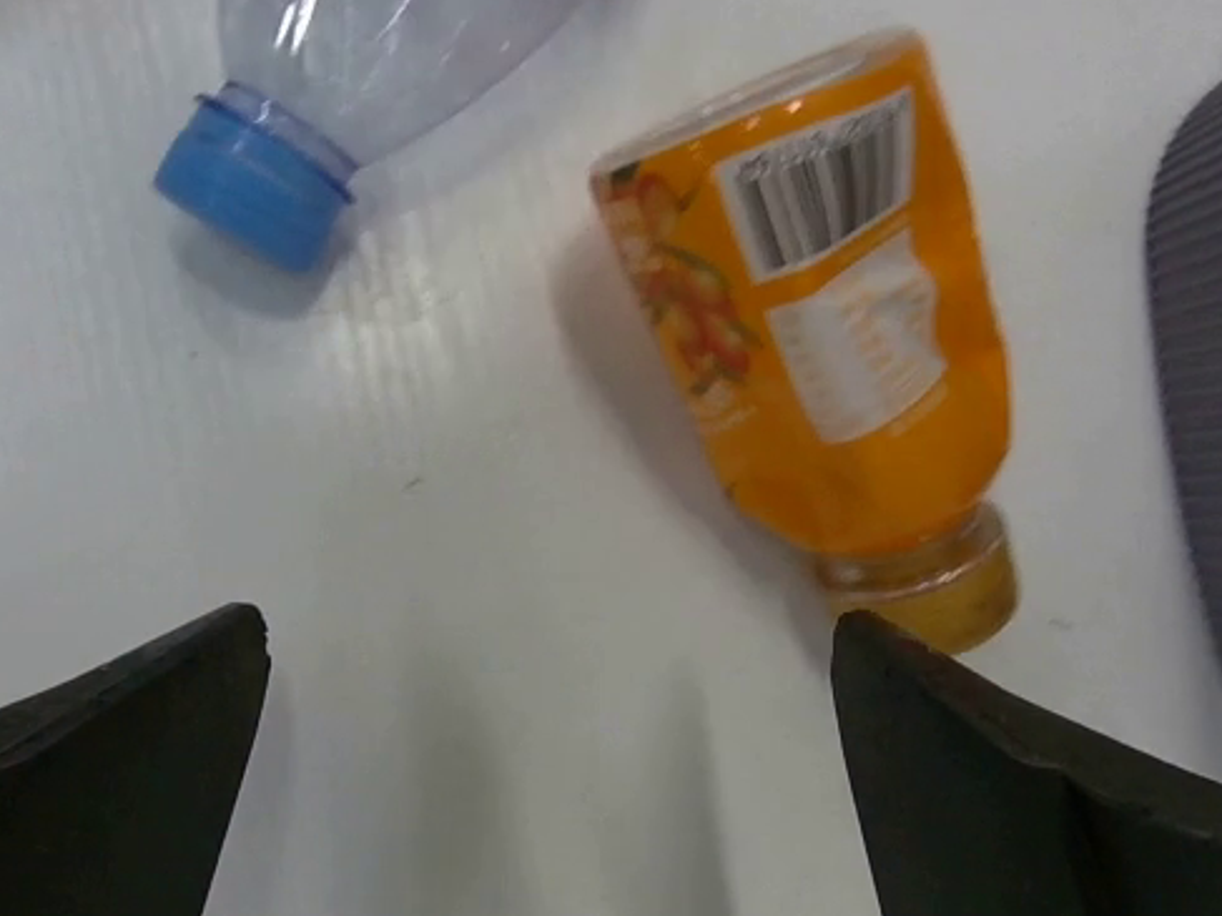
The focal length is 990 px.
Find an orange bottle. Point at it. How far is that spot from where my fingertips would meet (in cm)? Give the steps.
Where the fingertips would meet: at (543, 631), depth ≈ 14.9 cm
Orange bottle: at (791, 224), depth ≈ 15.1 cm
Ahead = object depth − fingertip depth = 15.1 − 14.9 = 0.2 cm
Right of the fingertips ≈ 3.8 cm
Down from the fingertips ≈ -6.2 cm
Total distance = √(ahead² + right² + down²) = √(0.2² + 3.8² + (-6.2)²) = 7.3 cm
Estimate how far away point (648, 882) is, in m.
0.217
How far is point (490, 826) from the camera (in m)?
0.210
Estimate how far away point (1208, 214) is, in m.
0.228
